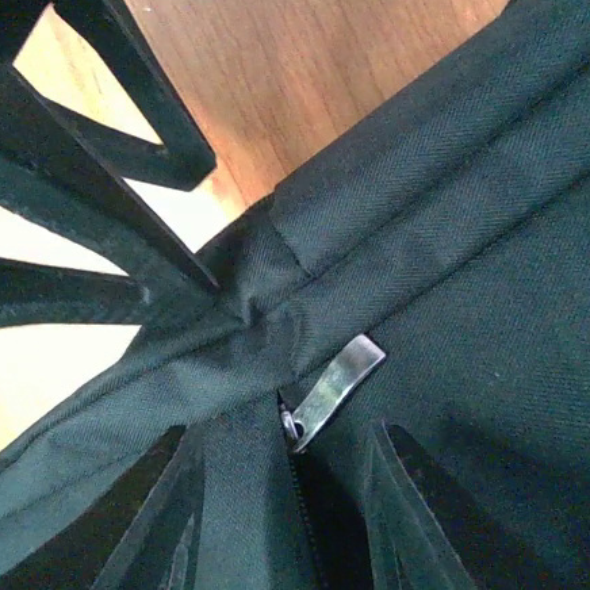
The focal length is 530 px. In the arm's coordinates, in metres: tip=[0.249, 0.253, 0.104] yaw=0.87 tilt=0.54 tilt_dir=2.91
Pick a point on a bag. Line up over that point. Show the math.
Bag: pixel (459, 313)
Spot straight below the gripper: (322, 406)
Gap right in the image ≈ 0.032 m
Gap up in the image ≈ 0.023 m
Image right, in the arm's axes = (cos(yaw), sin(yaw)) = (cos(0.87), sin(0.87)) = (0.645, 0.764)
Image up, in the arm's axes = (-sin(yaw), cos(yaw)) = (-0.764, 0.645)
Move = gap right · image right + gap up · image up = 0.032 · (0.645, 0.764) + 0.023 · (-0.764, 0.645) = (0.003, 0.039) m
Target = tip + move = (0.249, 0.253) + (0.003, 0.039) = (0.252, 0.292) m
Distance to move = √(0.003² + 0.039²) = 0.039 m
Lined up to begin with (within 0.02 m)? 0.039 ≥ 0.02, so no
